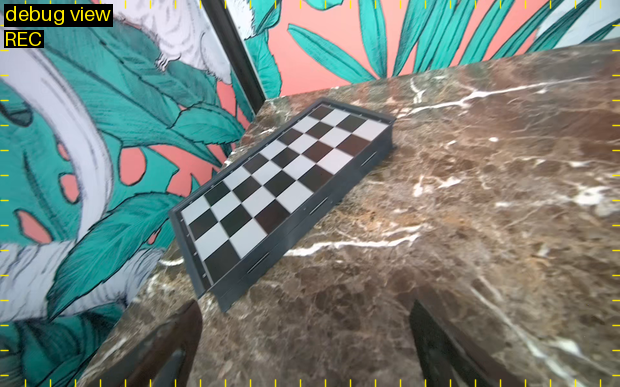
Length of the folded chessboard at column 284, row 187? 25.0 cm, roughly.
